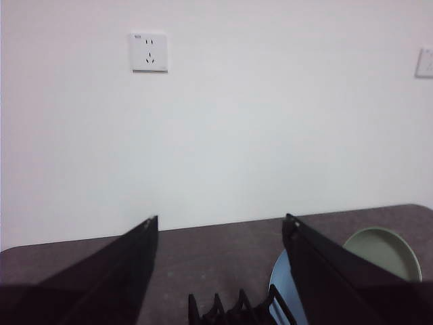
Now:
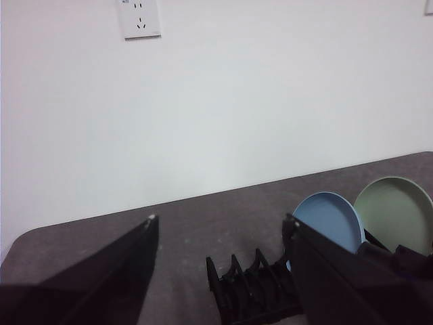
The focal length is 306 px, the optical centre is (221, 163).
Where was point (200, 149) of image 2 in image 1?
[193, 182]
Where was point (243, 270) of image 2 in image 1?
[225, 311]
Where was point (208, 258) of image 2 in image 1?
[190, 295]
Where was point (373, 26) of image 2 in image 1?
[367, 82]
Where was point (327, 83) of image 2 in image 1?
[320, 130]
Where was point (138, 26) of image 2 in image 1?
[147, 60]
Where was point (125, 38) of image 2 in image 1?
[132, 70]
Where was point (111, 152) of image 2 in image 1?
[105, 176]
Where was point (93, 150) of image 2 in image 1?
[87, 173]
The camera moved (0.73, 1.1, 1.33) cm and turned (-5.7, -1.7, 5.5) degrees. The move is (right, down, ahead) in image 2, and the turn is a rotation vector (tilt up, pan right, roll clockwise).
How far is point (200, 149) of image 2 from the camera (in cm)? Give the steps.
Match in image 1: (193, 182)
Lens distortion: small
With the camera's turn undone = (193, 182) rotated by (5.7, 1.7, -5.5) degrees = (203, 154)
Parallax in y = 154 − 149 = 5 px, too small to triangulate
Estimated depth ≈ 89.8 cm
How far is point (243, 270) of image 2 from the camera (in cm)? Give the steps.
Match in image 1: (225, 311)
Lens distortion: small
With the camera's turn undone = (225, 311) rotated by (5.7, 1.7, -5.5) degrees = (246, 274)
Parallax in y = 274 − 270 = 4 px, too small to triangulate
Estimated depth ≈ 66.8 cm
